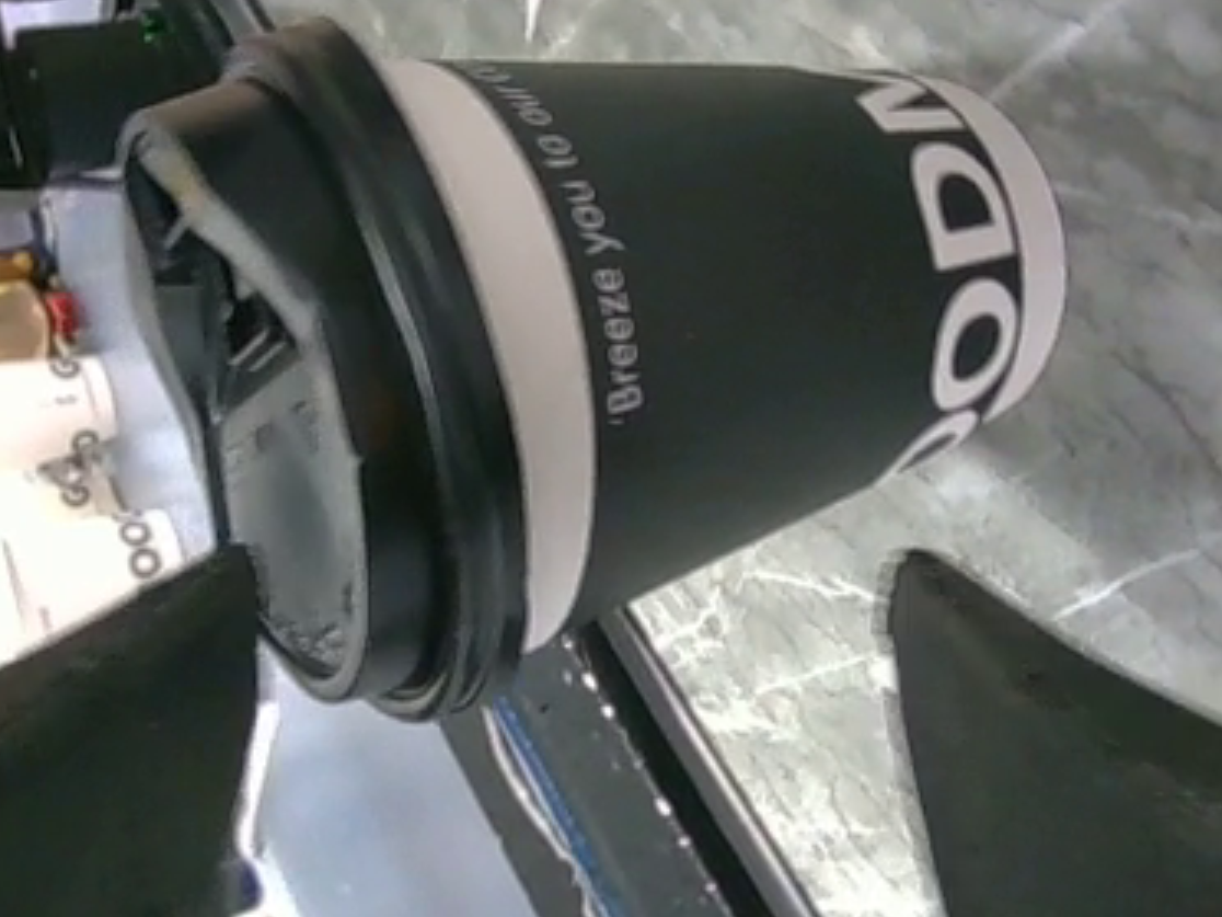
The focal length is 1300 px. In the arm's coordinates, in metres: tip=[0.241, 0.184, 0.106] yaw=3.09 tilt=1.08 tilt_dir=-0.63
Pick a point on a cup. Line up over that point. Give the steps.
Cup: at (609, 317)
Going straight down, the gripper lands at: (576, 577)
Error right in the image ≈ -0.001 m
Error up in the image ≈ 0.030 m
Image right, in the arm's axes = (cos(yaw), sin(yaw)) = (cos(3.09), sin(3.09)) = (-0.999, 0.052)
Image up, in the arm's axes = (-sin(yaw), cos(yaw)) = (-0.052, -0.999)
Move = error right * image right + error up * image up = -0.001 * (-0.999, 0.052) + 0.030 * (-0.052, -0.999) = (-0.001, -0.030) m
Goal = tip + move = (0.241, 0.184) + (-0.001, -0.030) = (0.240, 0.154) m
Length of the move = sqrt((-0.001)^2 + (-0.030)^2) = 0.030 m
Lined up already (within 0.02 m)? 0.030 >= 0.02, so no
